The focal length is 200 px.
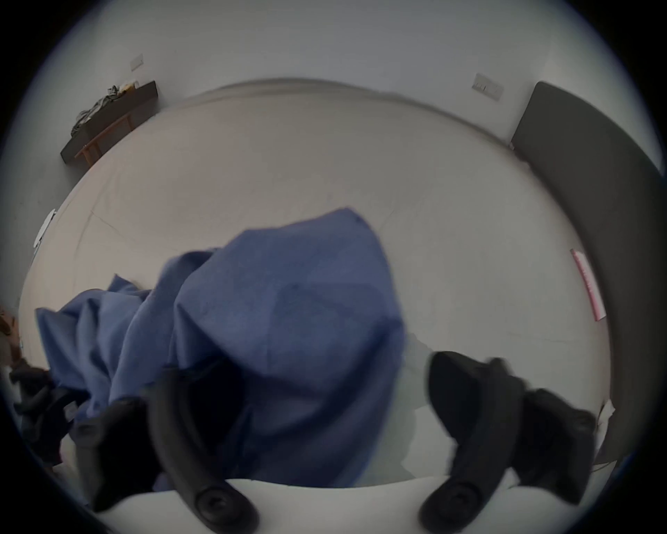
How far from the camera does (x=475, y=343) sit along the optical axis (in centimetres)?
13.6

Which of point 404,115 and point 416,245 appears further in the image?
point 404,115

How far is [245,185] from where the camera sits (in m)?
0.213

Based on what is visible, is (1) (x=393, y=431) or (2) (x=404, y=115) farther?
(2) (x=404, y=115)

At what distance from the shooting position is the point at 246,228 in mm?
178

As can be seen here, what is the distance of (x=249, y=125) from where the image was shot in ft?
1.070

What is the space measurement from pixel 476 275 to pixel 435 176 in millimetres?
179

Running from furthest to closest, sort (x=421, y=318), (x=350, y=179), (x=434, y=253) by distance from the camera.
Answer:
(x=350, y=179)
(x=434, y=253)
(x=421, y=318)

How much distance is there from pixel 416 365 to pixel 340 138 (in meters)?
0.348

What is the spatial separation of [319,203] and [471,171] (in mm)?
343

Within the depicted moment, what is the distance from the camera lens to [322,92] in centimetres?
53.3

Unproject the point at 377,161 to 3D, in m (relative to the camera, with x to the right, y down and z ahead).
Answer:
(0.068, -0.161, 0.267)

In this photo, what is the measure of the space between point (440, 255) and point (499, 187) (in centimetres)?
32.0

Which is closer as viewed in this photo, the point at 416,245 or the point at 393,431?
the point at 393,431

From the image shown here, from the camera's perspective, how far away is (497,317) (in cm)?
15.0

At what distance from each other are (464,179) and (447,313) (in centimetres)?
27.4

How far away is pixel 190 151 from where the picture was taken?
0.872 feet

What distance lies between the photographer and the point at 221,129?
31.8 centimetres

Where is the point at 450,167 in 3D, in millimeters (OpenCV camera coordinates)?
(220, -189, 299)

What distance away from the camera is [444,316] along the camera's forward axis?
149 mm

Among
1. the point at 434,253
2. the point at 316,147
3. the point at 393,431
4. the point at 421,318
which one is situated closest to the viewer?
the point at 393,431

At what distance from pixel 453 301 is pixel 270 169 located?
10.25 inches

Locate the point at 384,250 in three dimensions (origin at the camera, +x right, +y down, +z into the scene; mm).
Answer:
(47, -16, 178)
